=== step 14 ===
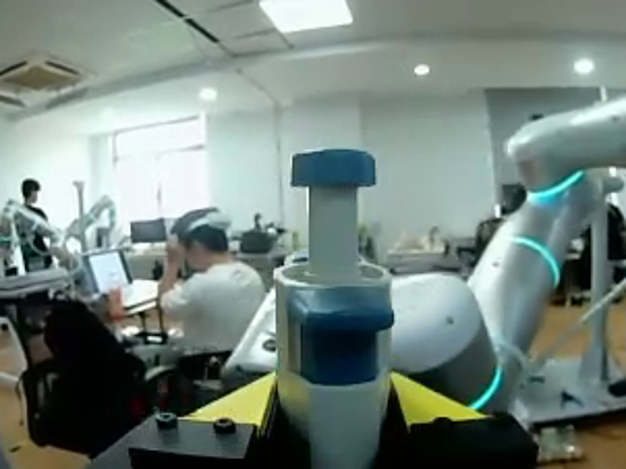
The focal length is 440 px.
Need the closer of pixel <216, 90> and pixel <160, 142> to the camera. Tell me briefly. The nearer one is pixel <216, 90>.
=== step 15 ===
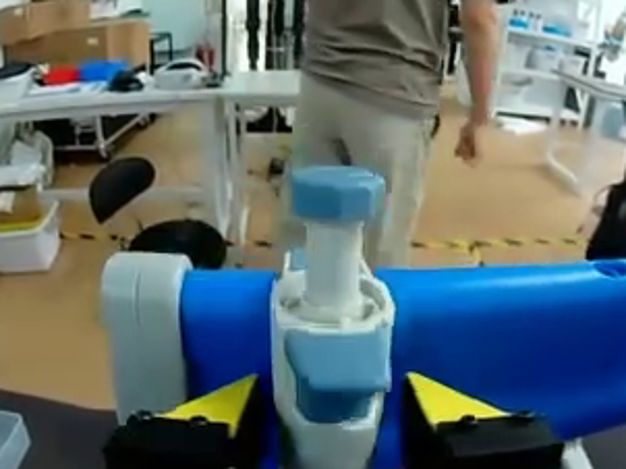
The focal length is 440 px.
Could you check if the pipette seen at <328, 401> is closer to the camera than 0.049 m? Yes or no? No.
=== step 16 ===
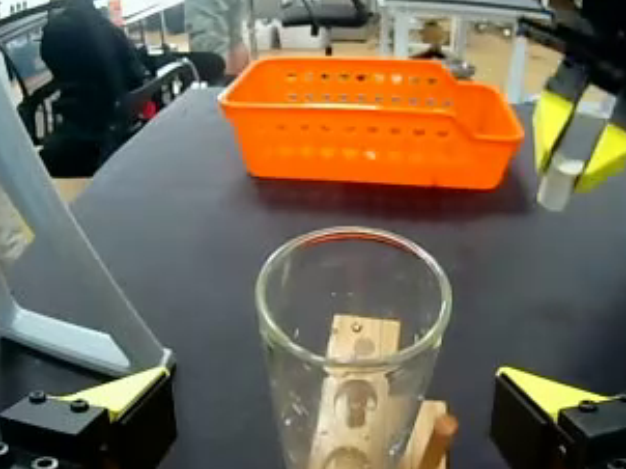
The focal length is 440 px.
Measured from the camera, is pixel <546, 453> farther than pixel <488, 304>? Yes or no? No.
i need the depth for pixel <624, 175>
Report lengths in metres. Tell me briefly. I'd say 0.44 m.
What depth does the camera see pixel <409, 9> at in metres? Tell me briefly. Roughly 1.46 m from the viewpoint.
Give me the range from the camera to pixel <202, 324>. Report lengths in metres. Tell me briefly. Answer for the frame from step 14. Around 1.83 m.
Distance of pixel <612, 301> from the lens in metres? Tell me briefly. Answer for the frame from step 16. Maybe 0.30 m.
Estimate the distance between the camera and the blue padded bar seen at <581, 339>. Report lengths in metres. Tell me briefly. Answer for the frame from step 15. Depth: 0.12 m.
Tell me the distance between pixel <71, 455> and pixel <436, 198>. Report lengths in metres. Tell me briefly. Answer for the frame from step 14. Just about 4.57 m.
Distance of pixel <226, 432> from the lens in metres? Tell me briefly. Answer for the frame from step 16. It's 0.25 m away.
